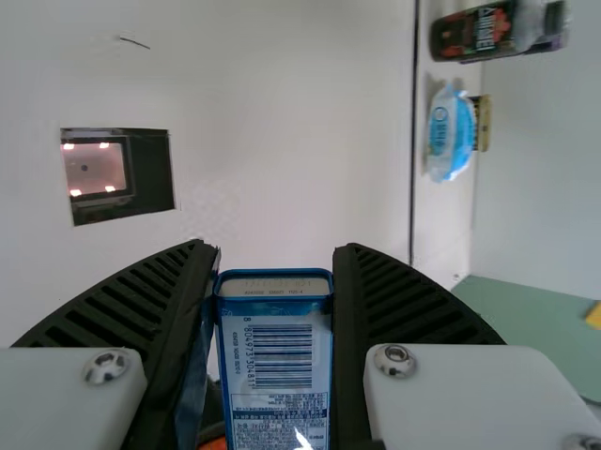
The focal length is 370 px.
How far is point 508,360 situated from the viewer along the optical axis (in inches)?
2.64

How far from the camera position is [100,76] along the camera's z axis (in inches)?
9.00

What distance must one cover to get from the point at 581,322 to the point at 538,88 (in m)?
1.70

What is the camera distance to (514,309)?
200.7 cm

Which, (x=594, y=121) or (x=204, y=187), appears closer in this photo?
(x=204, y=187)

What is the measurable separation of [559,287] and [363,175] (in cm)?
55.2

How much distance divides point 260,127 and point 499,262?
68.6 cm

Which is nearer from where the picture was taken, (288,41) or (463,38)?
(288,41)

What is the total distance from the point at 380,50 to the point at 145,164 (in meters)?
0.34

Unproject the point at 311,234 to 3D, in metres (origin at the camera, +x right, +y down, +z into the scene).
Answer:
(0.012, 0.017, 0.402)

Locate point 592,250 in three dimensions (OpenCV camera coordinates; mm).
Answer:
(549, 60, 683)

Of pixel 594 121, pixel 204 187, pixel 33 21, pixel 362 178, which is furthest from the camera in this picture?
pixel 594 121

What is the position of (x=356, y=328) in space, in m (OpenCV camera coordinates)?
(0.013, 0.025, 0.083)

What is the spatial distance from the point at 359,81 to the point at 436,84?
22.2 centimetres

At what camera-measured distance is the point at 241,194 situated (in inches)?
12.77

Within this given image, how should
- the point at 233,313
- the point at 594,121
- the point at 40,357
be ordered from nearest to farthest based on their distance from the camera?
the point at 40,357
the point at 233,313
the point at 594,121

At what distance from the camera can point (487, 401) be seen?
0.195 feet

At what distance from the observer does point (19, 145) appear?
0.666ft

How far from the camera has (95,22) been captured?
0.22 metres

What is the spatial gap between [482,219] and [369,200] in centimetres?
44.2

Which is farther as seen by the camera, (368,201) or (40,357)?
(368,201)

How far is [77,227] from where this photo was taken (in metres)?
0.23

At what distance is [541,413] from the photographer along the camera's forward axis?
0.190 feet
